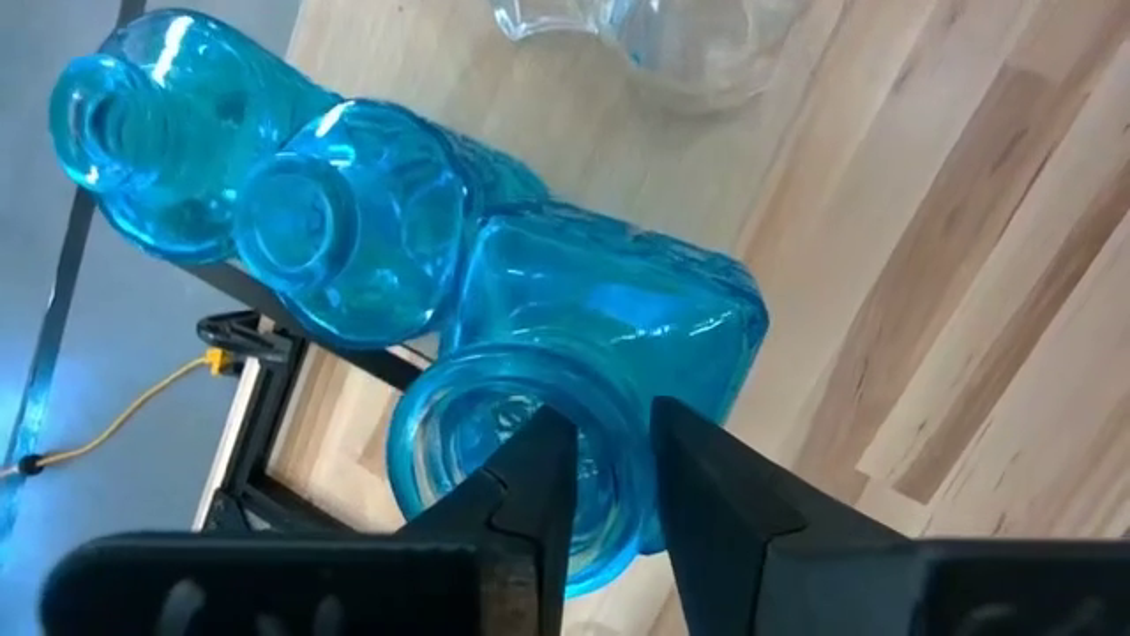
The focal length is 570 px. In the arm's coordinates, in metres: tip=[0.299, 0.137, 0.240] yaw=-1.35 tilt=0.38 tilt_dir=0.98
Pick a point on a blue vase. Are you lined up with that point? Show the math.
Blue vase: pixel (182, 103)
Spot straight below the gripper: (698, 324)
Error right in the picture ≈ -0.118 m
Error up in the picture ≈ 0.074 m
Picture right, in the arm's axes = (cos(yaw), sin(yaw)) = (cos(-1.35), sin(-1.35)) = (0.219, -0.976)
Picture up, in the arm's axes = (-sin(yaw), cos(yaw)) = (0.976, 0.219)
Move = error right * picture right + error up * picture up = -0.118 * (0.219, -0.976) + 0.074 * (0.976, 0.219) = (0.046, 0.131) m
New position = tip + move = (0.299, 0.137) + (0.046, 0.131) = (0.345, 0.268) m
Length of the move = sqrt(0.046^2 + 0.131^2) = 0.139 m
Lined up (within 0.02 m)? 0.139 >= 0.02, so no
